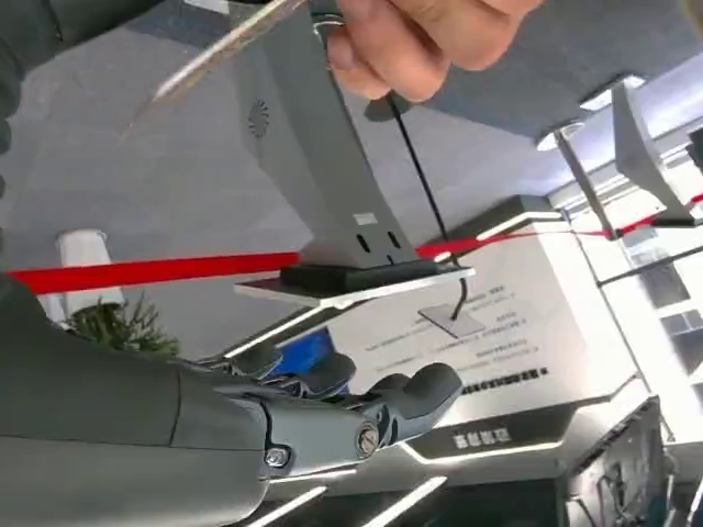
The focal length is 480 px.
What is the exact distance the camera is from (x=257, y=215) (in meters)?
3.18

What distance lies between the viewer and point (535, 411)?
15.836 ft

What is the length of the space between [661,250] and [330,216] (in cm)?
497.4

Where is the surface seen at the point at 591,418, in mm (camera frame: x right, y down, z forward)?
(2208, 1439, 4511)

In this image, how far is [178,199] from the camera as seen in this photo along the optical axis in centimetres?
254.5

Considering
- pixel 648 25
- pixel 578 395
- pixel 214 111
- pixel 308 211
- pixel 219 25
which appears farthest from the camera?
pixel 578 395

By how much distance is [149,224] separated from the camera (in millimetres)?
2686

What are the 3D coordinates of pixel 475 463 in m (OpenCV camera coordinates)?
(1.299, 2.125, 5.095)

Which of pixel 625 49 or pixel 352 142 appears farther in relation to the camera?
pixel 625 49

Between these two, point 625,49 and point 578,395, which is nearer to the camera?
point 625,49

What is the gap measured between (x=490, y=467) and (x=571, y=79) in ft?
12.59

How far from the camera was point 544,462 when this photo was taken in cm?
465.9

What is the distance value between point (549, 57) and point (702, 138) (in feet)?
9.21

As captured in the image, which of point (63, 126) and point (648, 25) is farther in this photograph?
point (648, 25)

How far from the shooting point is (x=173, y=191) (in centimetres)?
243.4

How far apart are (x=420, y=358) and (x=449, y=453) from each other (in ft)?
3.55

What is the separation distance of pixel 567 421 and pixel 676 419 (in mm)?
1112

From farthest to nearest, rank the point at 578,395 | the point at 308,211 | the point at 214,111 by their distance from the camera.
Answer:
the point at 578,395, the point at 214,111, the point at 308,211

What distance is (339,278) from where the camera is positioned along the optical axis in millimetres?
945

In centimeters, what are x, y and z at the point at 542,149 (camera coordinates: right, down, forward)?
(149.2, -89.6, 384.5)

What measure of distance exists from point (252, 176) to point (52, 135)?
107.6 centimetres

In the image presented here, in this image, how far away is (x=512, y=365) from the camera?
4988 mm

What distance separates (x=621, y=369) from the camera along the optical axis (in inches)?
188.30
